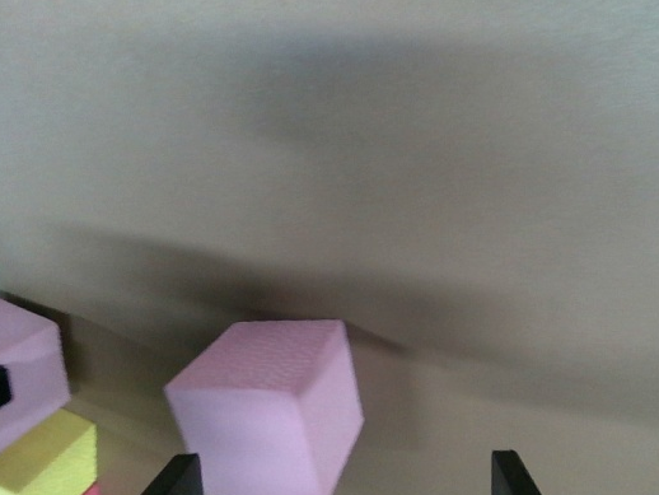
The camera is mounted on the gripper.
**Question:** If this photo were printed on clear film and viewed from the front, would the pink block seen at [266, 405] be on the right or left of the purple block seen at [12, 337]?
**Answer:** Right.

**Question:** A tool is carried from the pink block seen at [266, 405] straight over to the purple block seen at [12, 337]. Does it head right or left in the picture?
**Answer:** Left.

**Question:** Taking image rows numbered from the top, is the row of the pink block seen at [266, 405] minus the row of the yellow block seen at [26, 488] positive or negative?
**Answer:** Negative.

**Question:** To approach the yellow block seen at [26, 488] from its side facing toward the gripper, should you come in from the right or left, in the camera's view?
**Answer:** Right.

